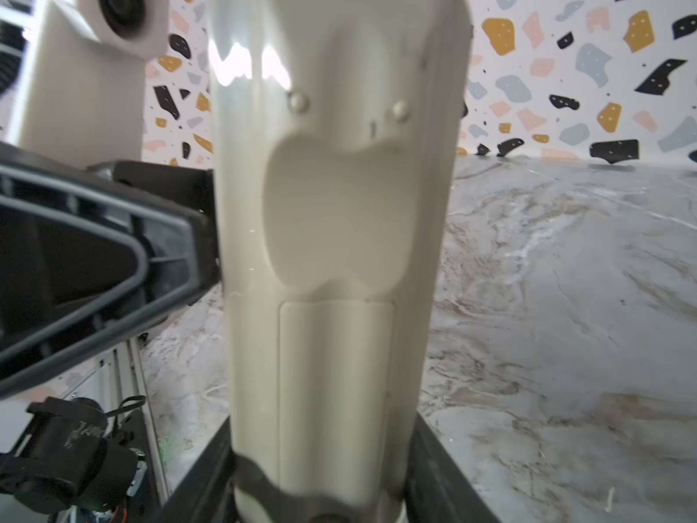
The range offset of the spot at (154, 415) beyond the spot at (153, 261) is 37.0 centimeters.
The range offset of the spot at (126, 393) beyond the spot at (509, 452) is 20.7 centimeters.
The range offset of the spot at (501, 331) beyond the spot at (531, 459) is 8.4 centimeters.
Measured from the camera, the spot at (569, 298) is 35.3 centimeters away.
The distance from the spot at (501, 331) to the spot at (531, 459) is 12.0 centimeters.
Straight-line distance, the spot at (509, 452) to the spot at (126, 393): 57.1 centimeters.
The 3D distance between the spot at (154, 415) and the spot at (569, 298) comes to 57.9 centimeters.
